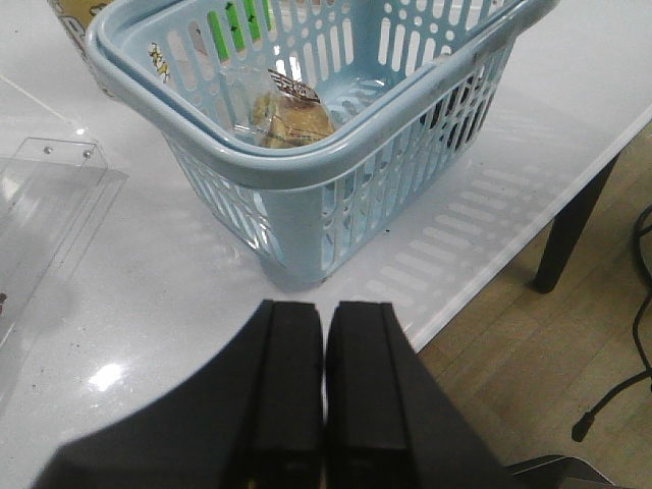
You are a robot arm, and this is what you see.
> So is the spot at (304, 128) further from the camera than 0.7m, would you say? Reply YES or NO.
NO.
> Depth ordering question: the spot at (453, 118) in front of the spot at (601, 250) relative to the camera? Reply YES or NO.
YES.
> Which is nearer to us in this shot, the spot at (90, 363) or the spot at (438, 217)? Tell me briefly.
Looks like the spot at (90, 363).
